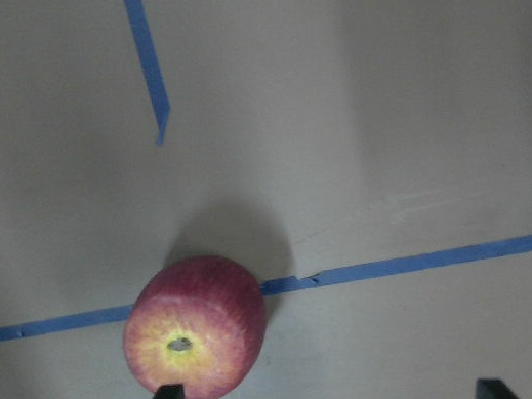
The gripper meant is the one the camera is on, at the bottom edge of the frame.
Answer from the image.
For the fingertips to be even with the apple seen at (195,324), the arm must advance 0.080 metres.
